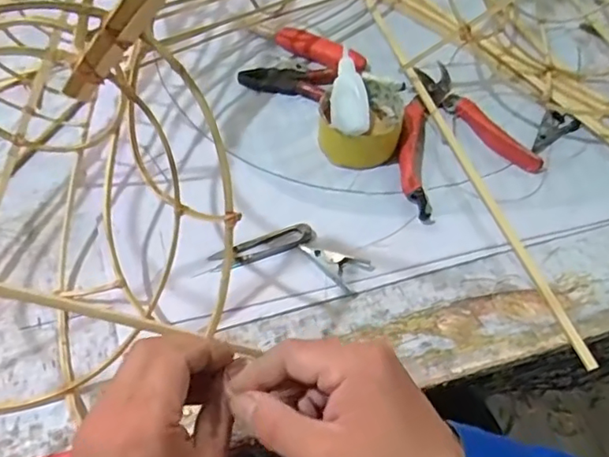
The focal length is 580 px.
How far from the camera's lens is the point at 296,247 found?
20.02 inches

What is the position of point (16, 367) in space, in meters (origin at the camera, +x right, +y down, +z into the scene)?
(-0.226, 0.109, 0.452)

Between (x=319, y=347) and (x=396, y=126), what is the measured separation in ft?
0.986

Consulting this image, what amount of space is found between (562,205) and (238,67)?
14.37 inches

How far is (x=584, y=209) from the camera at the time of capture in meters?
0.538

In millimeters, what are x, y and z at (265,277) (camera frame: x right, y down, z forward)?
(-33, 42, 492)

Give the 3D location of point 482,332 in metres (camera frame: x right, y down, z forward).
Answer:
(0.148, 0.086, 0.480)

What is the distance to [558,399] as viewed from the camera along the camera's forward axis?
3.738 ft

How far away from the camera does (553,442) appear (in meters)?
1.119

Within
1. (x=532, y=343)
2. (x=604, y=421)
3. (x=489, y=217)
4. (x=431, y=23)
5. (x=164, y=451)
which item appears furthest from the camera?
(x=604, y=421)

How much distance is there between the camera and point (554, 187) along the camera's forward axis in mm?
551

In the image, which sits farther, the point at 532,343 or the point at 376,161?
the point at 376,161

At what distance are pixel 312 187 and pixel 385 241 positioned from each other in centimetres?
8.9

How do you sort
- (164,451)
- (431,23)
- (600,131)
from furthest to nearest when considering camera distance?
(431,23) → (600,131) → (164,451)

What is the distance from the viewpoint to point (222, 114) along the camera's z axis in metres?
0.600

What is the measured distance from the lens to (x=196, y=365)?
0.309 metres

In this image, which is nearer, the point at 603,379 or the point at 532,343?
the point at 532,343

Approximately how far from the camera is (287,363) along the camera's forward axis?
1.001 ft

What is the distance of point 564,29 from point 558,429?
796 millimetres

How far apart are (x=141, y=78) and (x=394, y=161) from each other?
11.37 inches

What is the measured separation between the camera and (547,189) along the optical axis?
55.0 centimetres
